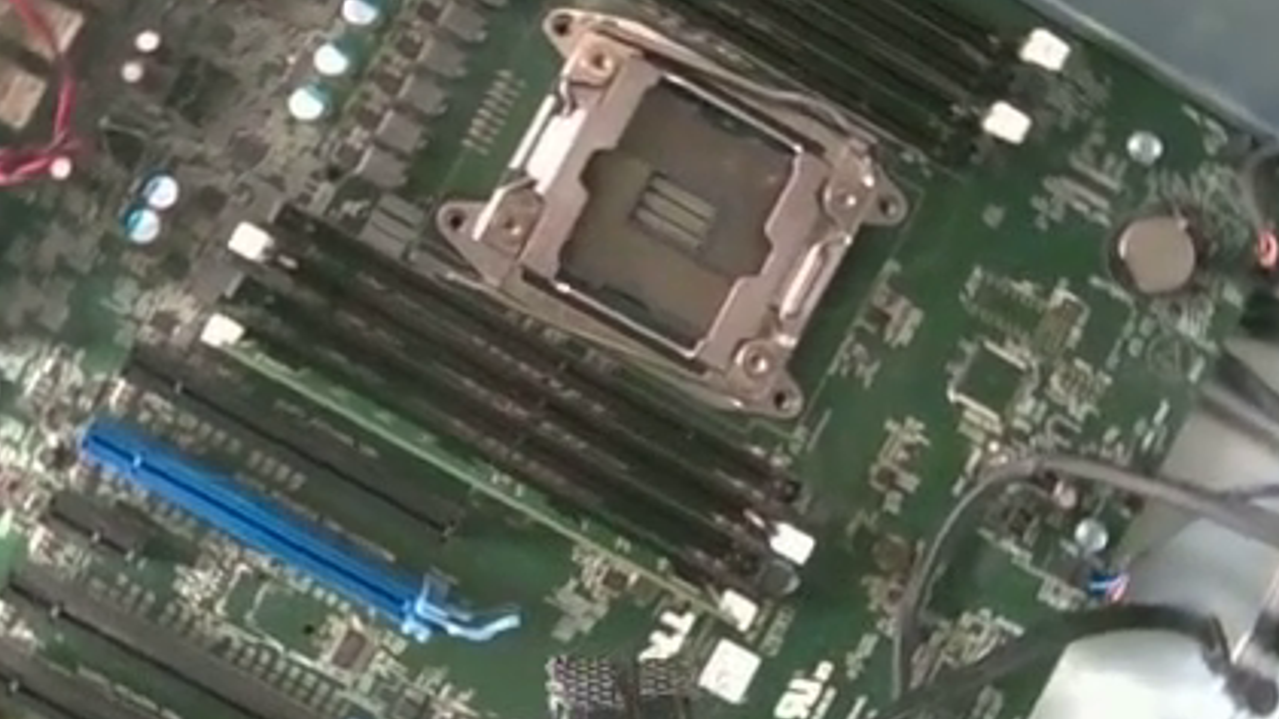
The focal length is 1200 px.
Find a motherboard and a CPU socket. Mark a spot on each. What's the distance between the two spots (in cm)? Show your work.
Motherboard: pixel (558, 257), depth ≈ 29.7 cm
CPU socket: pixel (680, 202), depth ≈ 30.5 cm
Offset in the image plane ≈ 3.4 cm
Depth offset = 30.5 - 29.7 = 0.8 cm
Straight-line distance = sqrt(offset in the image plane^2 + depth offset^2) = sqrt(3.4^2 + 0.8^2) = 3.5 cm
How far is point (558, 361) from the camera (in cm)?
29.9
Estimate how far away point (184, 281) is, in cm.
29.9
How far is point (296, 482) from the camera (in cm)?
29.9
